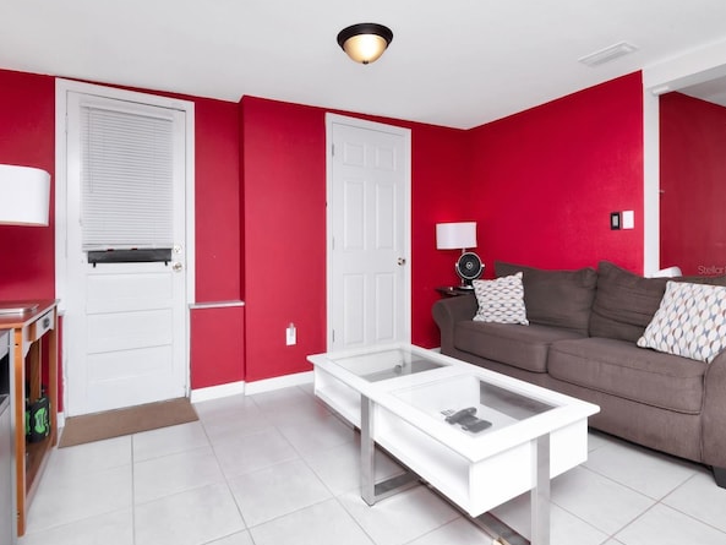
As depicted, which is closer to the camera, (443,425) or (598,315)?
(443,425)

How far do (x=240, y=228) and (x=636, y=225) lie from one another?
302cm

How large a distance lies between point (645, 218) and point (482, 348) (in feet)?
4.84

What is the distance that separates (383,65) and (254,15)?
0.96 metres

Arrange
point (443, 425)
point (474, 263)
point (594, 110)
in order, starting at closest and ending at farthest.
point (443, 425)
point (594, 110)
point (474, 263)

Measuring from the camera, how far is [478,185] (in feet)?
14.2

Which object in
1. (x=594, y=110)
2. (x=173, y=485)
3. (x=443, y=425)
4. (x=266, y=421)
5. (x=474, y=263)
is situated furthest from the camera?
(x=474, y=263)

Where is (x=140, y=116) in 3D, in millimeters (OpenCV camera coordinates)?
(-1648, -1149, 2941)

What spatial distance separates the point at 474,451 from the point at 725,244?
4.06m

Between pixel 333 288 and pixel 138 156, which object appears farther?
pixel 333 288

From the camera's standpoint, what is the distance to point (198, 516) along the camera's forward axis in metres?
1.73

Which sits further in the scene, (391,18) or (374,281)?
(374,281)

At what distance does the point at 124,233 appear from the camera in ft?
9.53

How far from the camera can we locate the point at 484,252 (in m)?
4.26

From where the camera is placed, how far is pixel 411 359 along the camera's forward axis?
2425 mm

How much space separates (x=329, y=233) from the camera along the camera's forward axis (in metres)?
3.57

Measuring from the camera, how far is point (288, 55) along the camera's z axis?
2.54 metres

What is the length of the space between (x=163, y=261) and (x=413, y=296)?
7.53ft

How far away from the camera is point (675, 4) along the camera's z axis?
212 centimetres

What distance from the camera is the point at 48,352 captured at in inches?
103

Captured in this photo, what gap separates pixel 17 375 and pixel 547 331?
3045 millimetres

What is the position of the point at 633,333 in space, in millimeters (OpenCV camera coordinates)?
(1719, 389, 2628)

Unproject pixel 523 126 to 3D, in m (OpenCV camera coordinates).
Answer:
(1.48, -1.35, 3.78)
